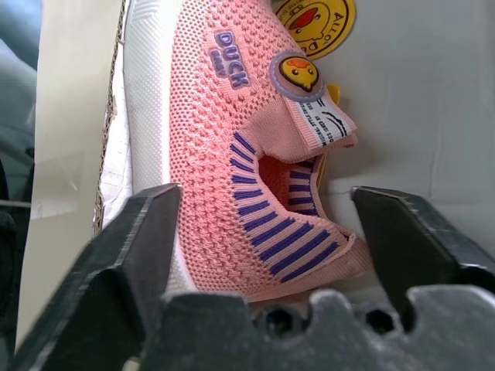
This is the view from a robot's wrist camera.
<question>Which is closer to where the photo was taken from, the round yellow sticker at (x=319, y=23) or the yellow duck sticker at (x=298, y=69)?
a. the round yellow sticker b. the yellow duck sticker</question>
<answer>b</answer>
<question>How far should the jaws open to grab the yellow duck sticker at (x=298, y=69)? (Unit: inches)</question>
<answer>0.6 in</answer>
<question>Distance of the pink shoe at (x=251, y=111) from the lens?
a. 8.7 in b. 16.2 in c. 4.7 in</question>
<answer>c</answer>
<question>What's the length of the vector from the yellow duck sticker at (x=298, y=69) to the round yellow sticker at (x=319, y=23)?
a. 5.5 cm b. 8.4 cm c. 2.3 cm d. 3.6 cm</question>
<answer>a</answer>
